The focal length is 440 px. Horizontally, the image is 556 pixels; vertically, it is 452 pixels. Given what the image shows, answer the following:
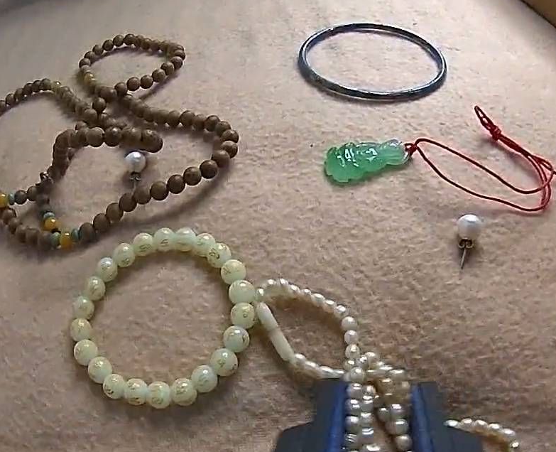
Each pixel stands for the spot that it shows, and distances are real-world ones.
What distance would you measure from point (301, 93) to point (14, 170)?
0.137 metres

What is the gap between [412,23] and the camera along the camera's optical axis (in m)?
0.225

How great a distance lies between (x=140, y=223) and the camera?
153 mm

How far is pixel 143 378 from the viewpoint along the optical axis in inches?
4.78

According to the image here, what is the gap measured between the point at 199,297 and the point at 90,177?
0.249ft

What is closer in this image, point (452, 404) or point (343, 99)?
point (452, 404)

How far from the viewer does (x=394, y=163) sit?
15.9 centimetres

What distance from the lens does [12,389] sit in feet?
0.397

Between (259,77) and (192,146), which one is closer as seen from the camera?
(192,146)

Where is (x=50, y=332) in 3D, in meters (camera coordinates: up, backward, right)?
(-0.032, -0.132, -0.079)

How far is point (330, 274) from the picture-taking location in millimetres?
135

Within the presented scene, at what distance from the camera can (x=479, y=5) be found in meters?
0.244

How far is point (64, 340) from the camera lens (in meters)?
0.130

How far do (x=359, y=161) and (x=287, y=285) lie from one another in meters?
0.056

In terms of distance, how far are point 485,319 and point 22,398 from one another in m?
0.153

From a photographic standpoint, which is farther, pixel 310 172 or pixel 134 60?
pixel 134 60

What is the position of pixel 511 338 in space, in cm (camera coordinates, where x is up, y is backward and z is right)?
(-3.4, -11.7, 7.1)

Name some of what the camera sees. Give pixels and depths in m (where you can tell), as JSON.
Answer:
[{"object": "dark bangle", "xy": [371, 62]}, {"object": "pale yellow bead bracelet", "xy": [160, 325]}, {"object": "bunched white pearl necklace", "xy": [373, 425]}, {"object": "pearl stud", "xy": [469, 230], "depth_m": 0.134}, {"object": "green jade pendant", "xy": [363, 163], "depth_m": 0.159}]
